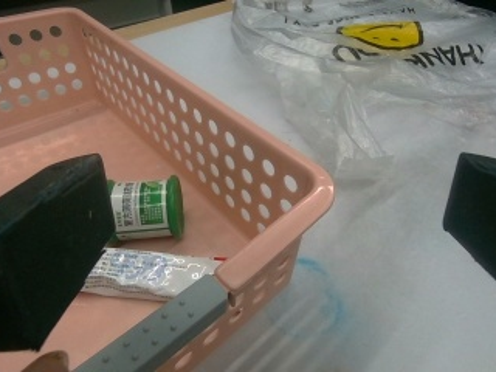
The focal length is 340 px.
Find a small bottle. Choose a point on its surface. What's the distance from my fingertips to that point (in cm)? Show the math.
Where the fingertips would meet: pixel (277, 171), depth ≈ 10.8 cm
Small bottle: pixel (144, 208), depth ≈ 18.9 cm
Forward = object depth - fingertip depth = 18.9 - 10.8 = 8.1 cm
Right of the fingertips ≈ -7.1 cm
Down from the fingertips ≈ 1.7 cm
Total distance = √(forward² + right² + down²) = √(8.1² + (-7.1)² + 1.7²) = 10.9 cm
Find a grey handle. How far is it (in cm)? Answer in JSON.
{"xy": [166, 329], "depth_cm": 9.5}
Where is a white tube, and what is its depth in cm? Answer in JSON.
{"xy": [143, 273], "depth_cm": 18.3}
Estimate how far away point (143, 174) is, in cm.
25.6
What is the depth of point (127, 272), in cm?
18.3
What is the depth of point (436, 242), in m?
0.223
